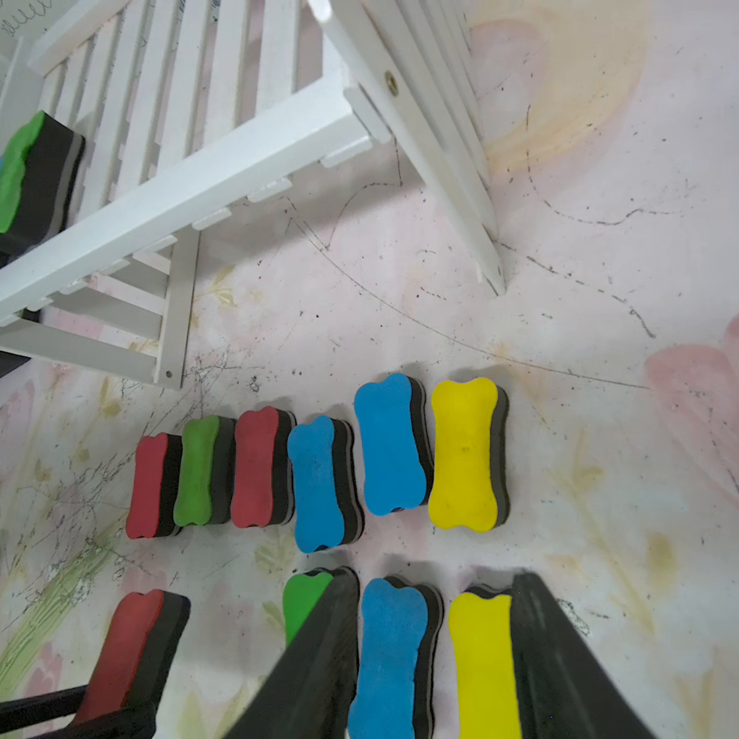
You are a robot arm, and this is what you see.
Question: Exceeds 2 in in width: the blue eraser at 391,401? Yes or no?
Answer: No.

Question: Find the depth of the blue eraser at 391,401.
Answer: 9.4 in.

